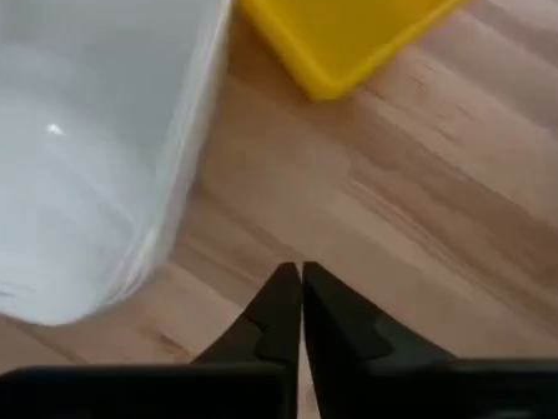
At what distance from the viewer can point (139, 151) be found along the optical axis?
10.79 inches

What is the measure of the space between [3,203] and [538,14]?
40.6 centimetres

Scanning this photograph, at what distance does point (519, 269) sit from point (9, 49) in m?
0.388

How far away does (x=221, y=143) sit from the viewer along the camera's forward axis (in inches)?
11.14

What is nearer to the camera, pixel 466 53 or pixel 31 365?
pixel 31 365

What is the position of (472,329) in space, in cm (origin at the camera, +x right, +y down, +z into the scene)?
(13.4, 8.3, 28.4)

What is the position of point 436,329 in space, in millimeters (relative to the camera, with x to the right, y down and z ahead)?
(109, 83, 283)

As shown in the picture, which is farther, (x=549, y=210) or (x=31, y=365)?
(x=549, y=210)

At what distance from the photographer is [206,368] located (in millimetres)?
35

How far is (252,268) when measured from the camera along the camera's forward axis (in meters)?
0.278

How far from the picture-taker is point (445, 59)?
0.298 metres

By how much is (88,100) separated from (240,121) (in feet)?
0.347

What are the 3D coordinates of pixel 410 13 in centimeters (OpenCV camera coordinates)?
(9.5, -14.3, 29.7)

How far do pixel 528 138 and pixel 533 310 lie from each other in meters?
0.123

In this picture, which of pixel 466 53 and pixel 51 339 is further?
pixel 466 53

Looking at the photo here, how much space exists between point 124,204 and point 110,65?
3.70 inches

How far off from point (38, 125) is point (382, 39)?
9.88 inches

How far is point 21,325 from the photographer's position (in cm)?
26.4

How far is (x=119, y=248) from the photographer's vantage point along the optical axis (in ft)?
0.879

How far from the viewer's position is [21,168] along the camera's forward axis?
269 millimetres

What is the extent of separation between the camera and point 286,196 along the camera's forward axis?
0.929 feet
